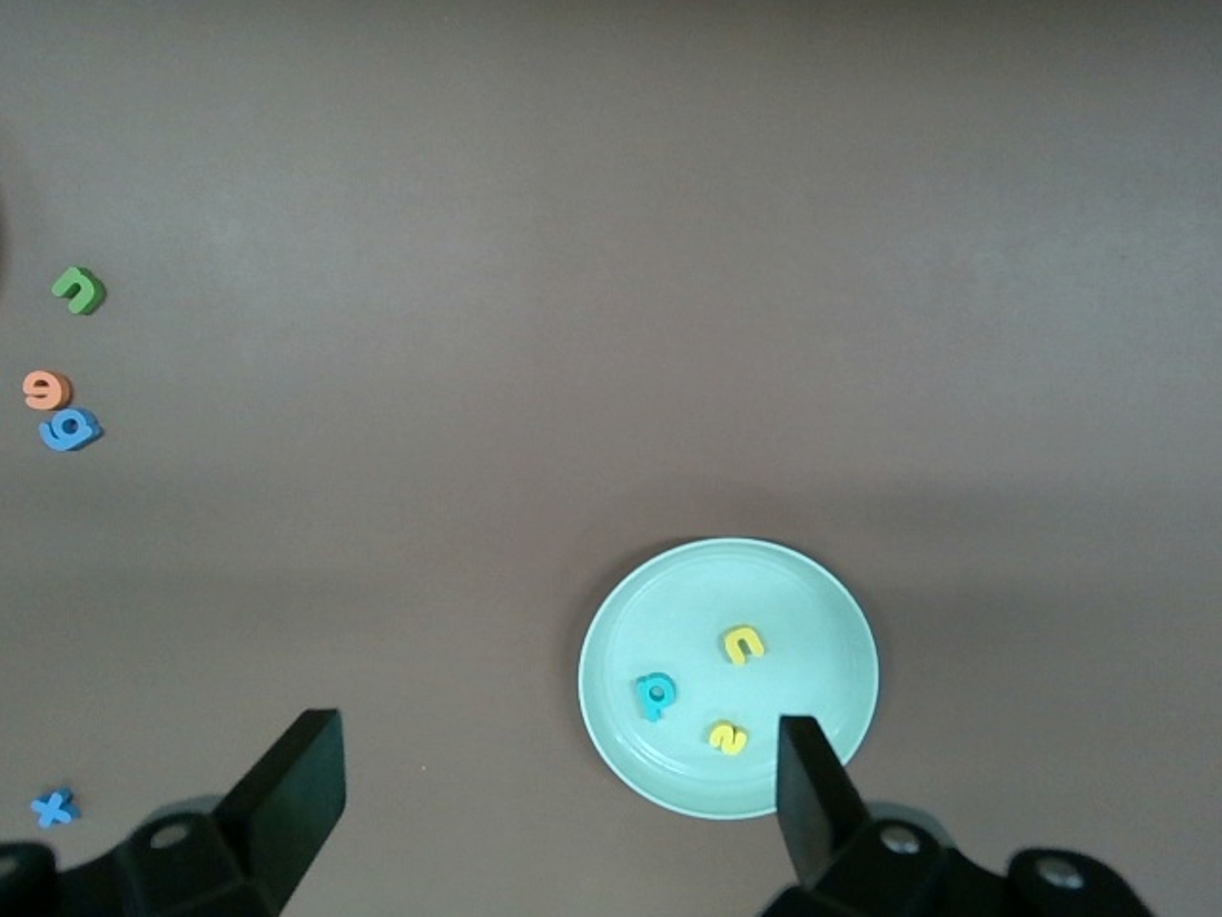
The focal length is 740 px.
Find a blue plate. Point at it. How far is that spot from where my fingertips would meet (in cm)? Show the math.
Where the fingertips would meet: at (566, 730), depth ≈ 16.4 cm
Blue plate: at (659, 679), depth ≈ 50.4 cm
Forward = object depth - fingertip depth = 50.4 - 16.4 = 34.0 cm
Right of the fingertips ≈ 4.1 cm
Down from the fingertips ≈ 8.9 cm
Distance = sqrt(forward^2 + right^2 + down^2) = sqrt(34.0^2 + 4.1^2 + 8.9^2) = 35.4 cm
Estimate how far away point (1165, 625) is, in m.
0.500
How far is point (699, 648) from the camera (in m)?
0.504
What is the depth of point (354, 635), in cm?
51.4
